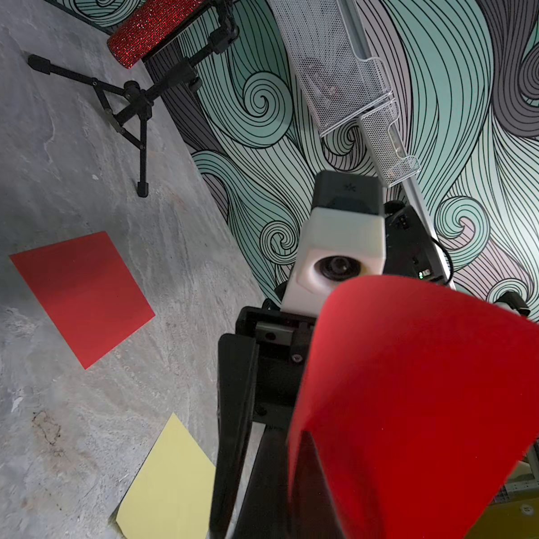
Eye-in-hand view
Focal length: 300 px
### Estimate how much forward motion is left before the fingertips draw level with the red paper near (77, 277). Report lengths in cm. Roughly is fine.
About 23 centimetres

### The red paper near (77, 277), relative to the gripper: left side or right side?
Left

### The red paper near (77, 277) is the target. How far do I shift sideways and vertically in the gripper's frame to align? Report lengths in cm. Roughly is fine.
23 centimetres left, then 6 centimetres down

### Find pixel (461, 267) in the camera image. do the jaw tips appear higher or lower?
Lower

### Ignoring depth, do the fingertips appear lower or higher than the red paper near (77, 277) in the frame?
Lower

